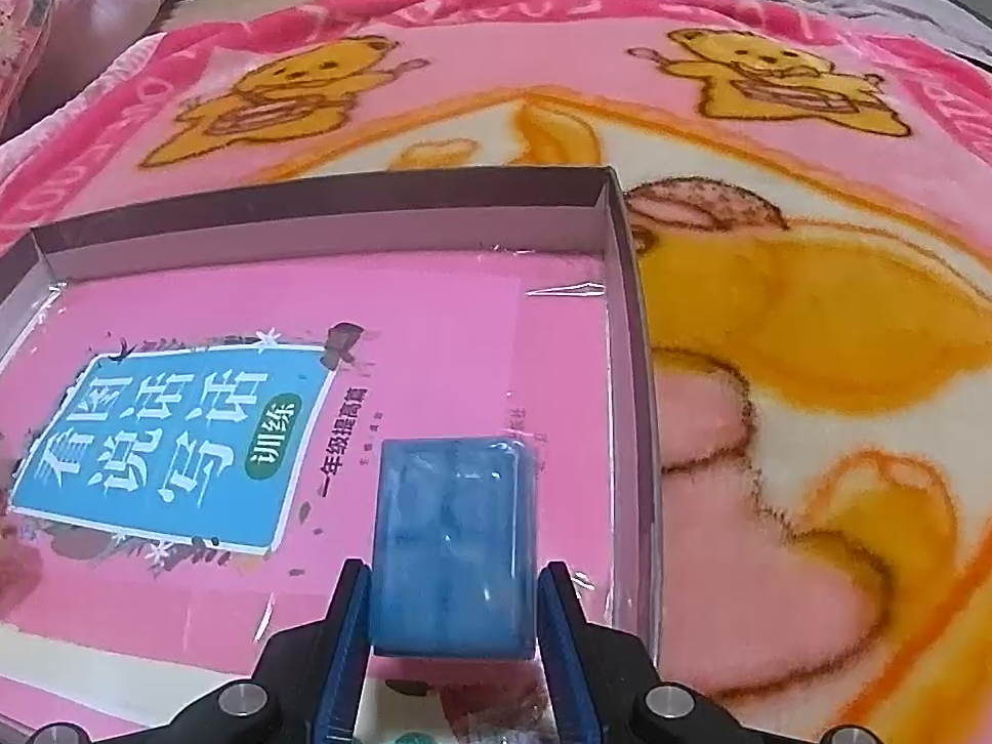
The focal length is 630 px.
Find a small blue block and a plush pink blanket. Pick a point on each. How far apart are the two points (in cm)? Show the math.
Small blue block: at (450, 591), depth ≈ 10.7 cm
Plush pink blanket: at (968, 461), depth ≈ 16.0 cm
Difference in the image plane ≈ 17.7 cm
Depth difference = 16.0 - 10.7 = 5.3 cm
Distance = √(difference in the image plane² + depth difference²) = √(17.7² + 5.3²) = 18.5 cm
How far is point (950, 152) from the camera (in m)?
0.290
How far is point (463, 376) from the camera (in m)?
0.208
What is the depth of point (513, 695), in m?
0.139
